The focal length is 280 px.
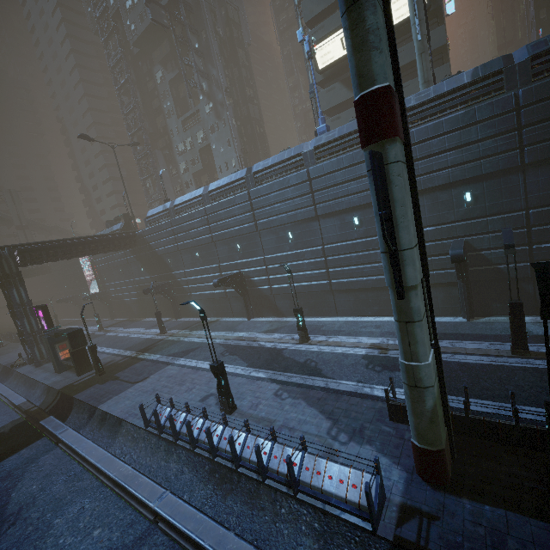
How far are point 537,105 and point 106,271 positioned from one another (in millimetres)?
50787

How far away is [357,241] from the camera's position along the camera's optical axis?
65.6 feet

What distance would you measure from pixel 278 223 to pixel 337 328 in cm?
989

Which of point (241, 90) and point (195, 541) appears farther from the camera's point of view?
point (241, 90)

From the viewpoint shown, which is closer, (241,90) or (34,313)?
(34,313)

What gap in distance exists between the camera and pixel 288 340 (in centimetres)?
1989

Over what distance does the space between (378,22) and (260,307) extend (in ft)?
76.2

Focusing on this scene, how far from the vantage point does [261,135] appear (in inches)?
1869

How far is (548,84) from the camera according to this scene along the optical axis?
13.1 meters

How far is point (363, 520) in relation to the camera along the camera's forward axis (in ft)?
23.1

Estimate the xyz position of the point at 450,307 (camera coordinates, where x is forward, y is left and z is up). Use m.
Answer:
(17.81, -11.38, -2.09)

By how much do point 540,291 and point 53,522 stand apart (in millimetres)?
17305

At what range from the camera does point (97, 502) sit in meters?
10.9

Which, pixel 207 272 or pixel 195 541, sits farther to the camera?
pixel 207 272

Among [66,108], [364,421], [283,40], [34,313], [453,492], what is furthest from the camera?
[66,108]

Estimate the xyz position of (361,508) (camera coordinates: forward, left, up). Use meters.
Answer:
(7.18, -2.25, -6.09)

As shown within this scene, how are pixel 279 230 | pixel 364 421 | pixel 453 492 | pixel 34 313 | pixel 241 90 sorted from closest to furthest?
pixel 453 492 < pixel 364 421 < pixel 279 230 < pixel 34 313 < pixel 241 90

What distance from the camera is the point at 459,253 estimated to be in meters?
13.6

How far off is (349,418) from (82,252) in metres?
33.5

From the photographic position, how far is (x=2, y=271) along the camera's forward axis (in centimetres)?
2602

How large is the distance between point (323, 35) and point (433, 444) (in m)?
36.2

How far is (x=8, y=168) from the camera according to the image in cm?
7212

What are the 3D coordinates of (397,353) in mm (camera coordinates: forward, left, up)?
(14820, -6600, -4238)
